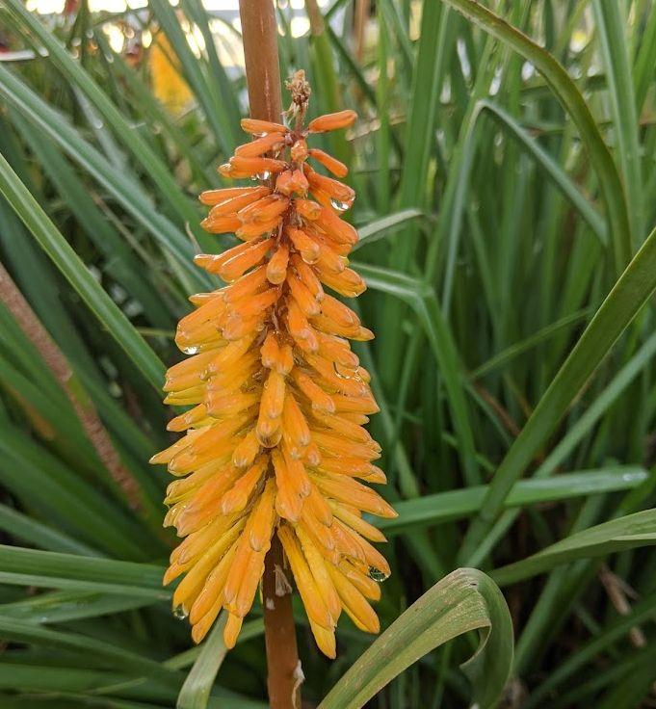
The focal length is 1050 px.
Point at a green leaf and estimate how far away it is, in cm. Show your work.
Position in the image: (514, 499)
Opposite edges: (370, 520), (647, 474)
Apparent size = sqrt((647 - 370)^2 + (520 - 474)^2) = 281 px
Physical size ≈ 12.0 cm
Depth = focal length * physical size / apparent size = 1050 * 12.0 / 281 = 44.8 cm
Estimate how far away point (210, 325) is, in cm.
33.5
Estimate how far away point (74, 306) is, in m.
0.559
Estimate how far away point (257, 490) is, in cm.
35.1
